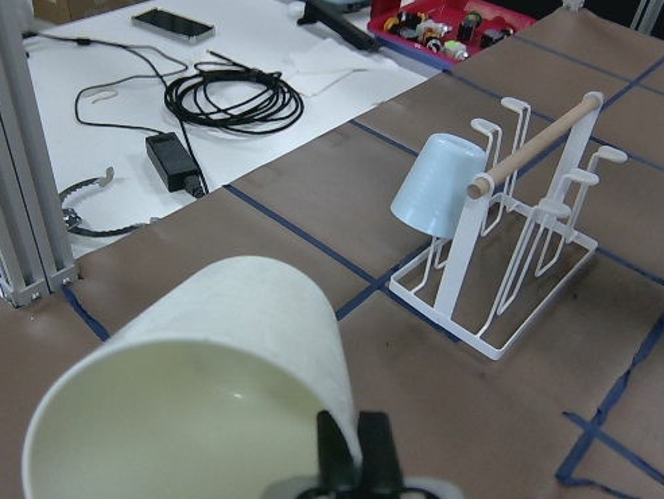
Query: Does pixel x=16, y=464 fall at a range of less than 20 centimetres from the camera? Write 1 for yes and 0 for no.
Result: 0
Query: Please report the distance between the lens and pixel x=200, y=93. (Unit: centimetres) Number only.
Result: 105.4
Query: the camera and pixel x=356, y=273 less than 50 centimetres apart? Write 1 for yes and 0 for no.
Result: 0
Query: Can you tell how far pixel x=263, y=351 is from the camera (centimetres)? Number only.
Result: 13.8
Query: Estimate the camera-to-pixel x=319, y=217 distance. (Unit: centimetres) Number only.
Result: 73.1
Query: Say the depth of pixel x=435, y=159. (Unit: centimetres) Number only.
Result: 57.3
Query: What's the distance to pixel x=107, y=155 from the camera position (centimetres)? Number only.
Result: 90.7
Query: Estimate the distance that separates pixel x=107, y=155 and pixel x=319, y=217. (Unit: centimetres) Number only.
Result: 37.6
